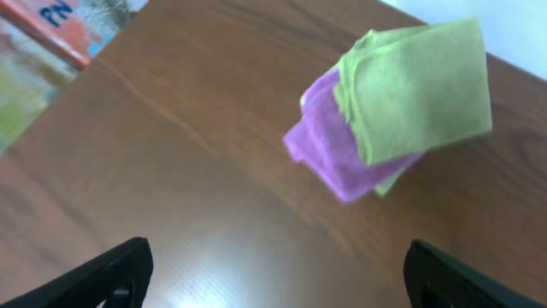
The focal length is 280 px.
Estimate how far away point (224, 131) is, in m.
0.41
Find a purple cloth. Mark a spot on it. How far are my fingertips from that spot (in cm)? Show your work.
Where the fingertips would meet: pixel (272, 252), depth ≈ 9.5 cm
Purple cloth: pixel (320, 139), depth ≈ 29.5 cm
Forward = object depth − fingertip depth = 29.5 − 9.5 = 20.0 cm
Right of the fingertips ≈ 4.8 cm
Down from the fingertips ≈ -4.9 cm
Distance = √(forward² + right² + down²) = √(20.0² + 4.8² + (-4.9)²) = 21.1 cm
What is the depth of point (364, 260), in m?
0.34
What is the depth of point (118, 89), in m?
0.44
